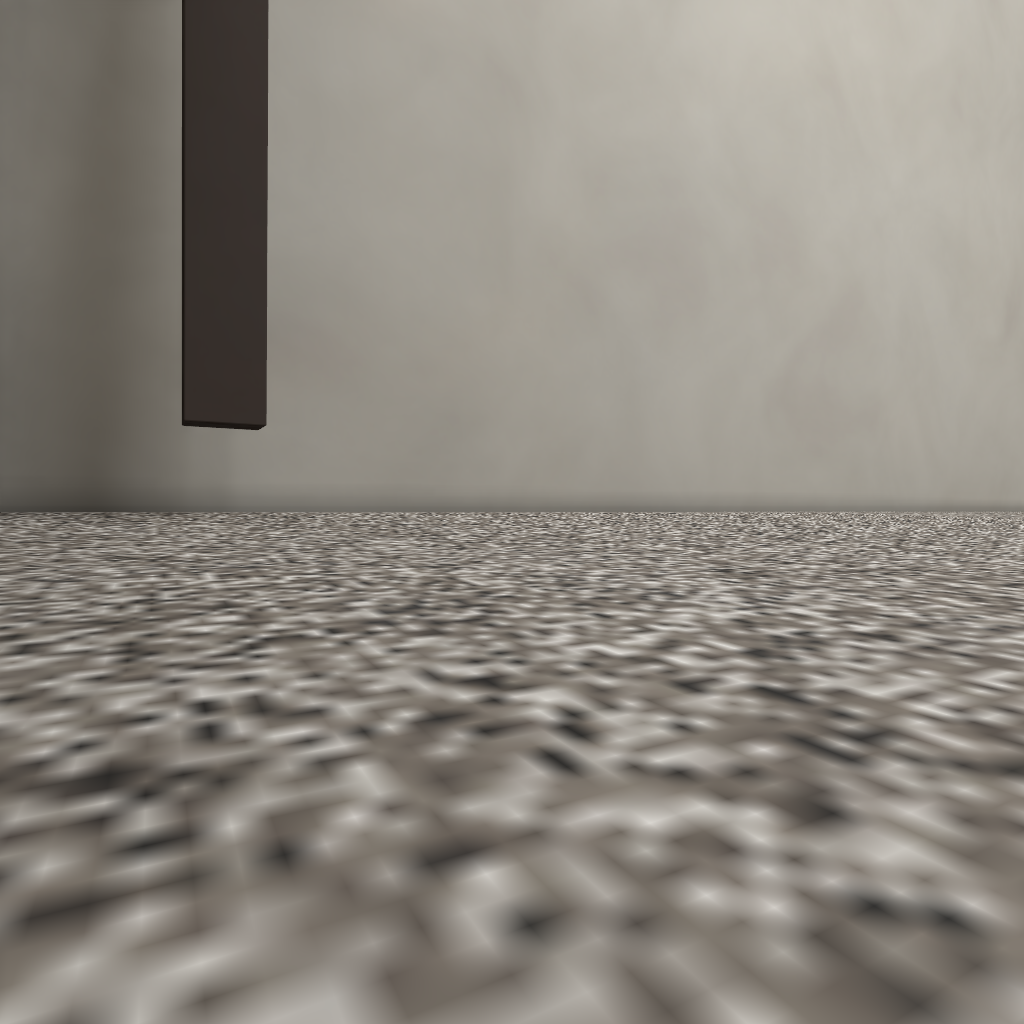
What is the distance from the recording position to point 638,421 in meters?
1.21

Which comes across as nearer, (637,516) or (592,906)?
(592,906)

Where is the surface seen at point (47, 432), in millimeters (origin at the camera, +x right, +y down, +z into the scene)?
(-558, -96, 765)

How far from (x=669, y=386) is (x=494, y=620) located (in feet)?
3.82

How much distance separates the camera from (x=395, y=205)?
3.166 ft

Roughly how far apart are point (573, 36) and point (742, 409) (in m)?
0.76

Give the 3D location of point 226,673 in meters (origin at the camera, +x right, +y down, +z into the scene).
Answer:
(-0.049, 0.028, 0.109)

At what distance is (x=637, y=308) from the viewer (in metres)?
1.20

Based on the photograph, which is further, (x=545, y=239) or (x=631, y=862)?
(x=545, y=239)

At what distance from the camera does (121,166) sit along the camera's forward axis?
0.79m

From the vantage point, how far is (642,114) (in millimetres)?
1190

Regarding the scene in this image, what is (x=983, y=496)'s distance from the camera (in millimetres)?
1845

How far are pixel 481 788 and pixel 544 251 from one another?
113.5 cm

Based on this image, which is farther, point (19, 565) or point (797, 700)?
point (19, 565)

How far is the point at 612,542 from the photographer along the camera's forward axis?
42.3cm

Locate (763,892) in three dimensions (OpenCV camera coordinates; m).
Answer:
(0.020, 0.030, 0.051)

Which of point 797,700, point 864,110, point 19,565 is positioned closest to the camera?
point 797,700

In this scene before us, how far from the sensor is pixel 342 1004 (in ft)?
0.13

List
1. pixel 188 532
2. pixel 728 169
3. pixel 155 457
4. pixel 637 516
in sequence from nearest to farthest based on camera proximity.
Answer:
pixel 188 532, pixel 155 457, pixel 637 516, pixel 728 169

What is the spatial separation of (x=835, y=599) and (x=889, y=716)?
116 millimetres

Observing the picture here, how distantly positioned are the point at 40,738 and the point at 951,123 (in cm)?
229.5

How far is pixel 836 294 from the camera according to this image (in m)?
1.49

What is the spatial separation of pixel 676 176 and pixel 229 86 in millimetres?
866
